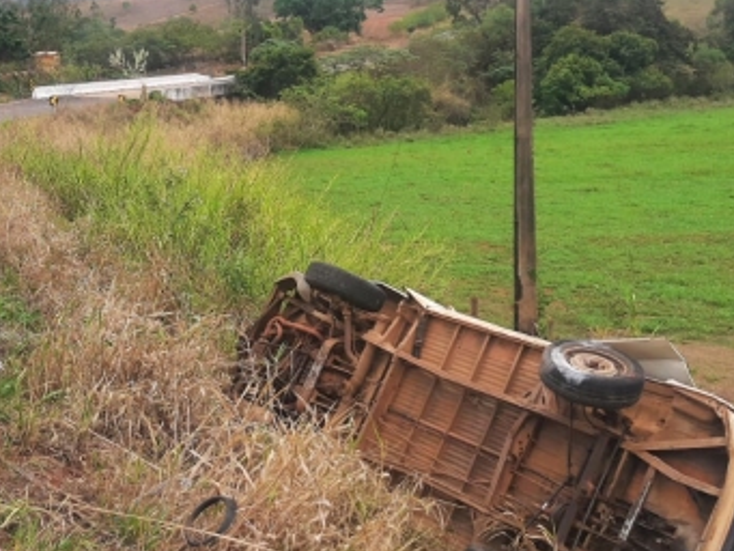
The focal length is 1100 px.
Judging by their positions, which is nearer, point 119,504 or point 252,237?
point 119,504

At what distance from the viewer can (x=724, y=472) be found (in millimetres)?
6003

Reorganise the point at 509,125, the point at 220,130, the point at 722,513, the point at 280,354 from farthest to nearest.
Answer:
1. the point at 509,125
2. the point at 220,130
3. the point at 280,354
4. the point at 722,513

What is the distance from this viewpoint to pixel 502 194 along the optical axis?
28750 mm

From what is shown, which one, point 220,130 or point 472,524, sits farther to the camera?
point 220,130

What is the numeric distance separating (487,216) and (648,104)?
3194 centimetres

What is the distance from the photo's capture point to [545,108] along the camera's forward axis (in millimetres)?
53870

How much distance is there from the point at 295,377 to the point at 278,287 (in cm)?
72

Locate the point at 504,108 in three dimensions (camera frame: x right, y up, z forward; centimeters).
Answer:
(601, 745, 5018)

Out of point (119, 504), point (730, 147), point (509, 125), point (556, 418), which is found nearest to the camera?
point (119, 504)

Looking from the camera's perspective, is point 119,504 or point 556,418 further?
point 556,418

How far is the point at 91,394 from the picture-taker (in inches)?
231

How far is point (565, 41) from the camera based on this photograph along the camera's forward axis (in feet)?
178

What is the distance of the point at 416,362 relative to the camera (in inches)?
300

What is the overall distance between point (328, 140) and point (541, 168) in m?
10.00

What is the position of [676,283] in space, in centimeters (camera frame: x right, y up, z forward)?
(474, -10, 1810)

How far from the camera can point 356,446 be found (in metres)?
6.99

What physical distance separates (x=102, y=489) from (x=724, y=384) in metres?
9.09

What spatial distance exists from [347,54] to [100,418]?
48532 mm

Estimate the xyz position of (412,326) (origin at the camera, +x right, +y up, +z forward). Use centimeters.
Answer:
(31, -36, 799)

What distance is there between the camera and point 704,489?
5.90m

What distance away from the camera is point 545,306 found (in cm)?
1592

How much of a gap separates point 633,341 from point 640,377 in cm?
66
